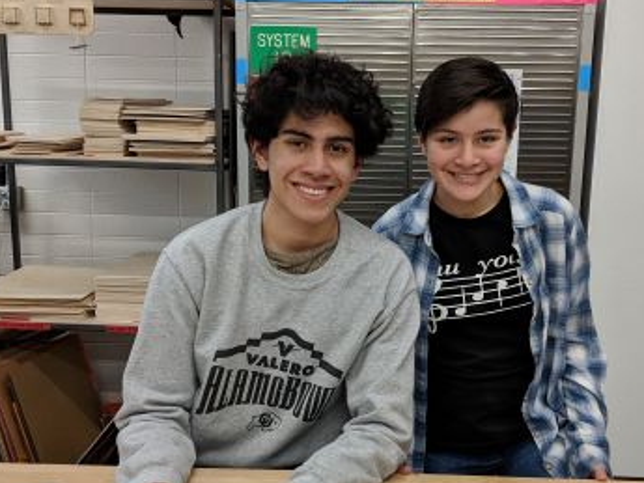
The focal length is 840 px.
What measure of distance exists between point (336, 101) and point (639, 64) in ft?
5.07

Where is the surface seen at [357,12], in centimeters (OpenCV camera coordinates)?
(11, -69, 257)

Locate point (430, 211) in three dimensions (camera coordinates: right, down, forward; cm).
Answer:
(22, -6, 168)

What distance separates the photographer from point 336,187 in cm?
140

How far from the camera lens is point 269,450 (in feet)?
4.52

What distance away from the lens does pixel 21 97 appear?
3.23m

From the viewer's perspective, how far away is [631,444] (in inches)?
108

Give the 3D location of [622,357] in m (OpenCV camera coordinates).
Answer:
(0.99, 0.38, 2.69)

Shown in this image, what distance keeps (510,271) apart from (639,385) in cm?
135

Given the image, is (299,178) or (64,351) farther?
(64,351)

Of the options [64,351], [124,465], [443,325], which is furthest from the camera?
[64,351]

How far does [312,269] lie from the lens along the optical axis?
141cm

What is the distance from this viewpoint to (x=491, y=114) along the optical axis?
5.02 feet

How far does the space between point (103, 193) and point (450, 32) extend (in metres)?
1.47

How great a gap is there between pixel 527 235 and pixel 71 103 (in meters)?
2.14

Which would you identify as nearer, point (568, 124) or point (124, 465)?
point (124, 465)

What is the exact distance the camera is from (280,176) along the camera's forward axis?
1.41m

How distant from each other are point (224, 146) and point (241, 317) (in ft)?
4.59

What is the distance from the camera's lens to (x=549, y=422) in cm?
161

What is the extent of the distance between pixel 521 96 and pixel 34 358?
1.90 metres

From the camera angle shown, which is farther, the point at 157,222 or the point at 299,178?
the point at 157,222

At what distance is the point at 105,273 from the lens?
277 cm

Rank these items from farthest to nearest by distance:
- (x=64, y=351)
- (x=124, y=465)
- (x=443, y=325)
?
(x=64, y=351) > (x=443, y=325) > (x=124, y=465)
